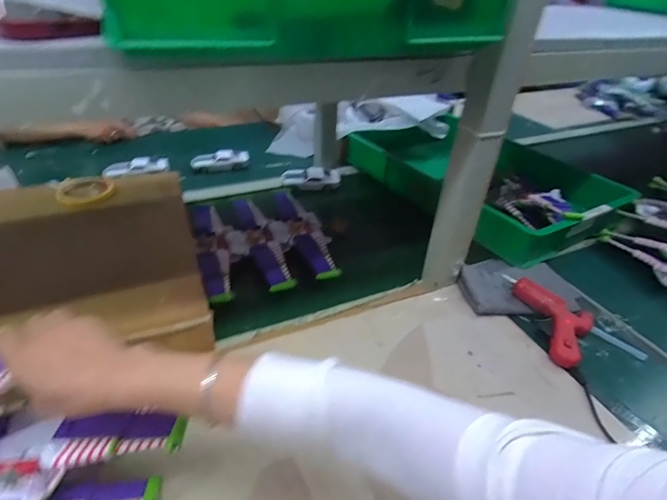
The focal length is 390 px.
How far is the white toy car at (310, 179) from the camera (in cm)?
90.2
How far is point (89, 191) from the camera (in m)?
0.702
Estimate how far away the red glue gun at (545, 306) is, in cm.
58.2
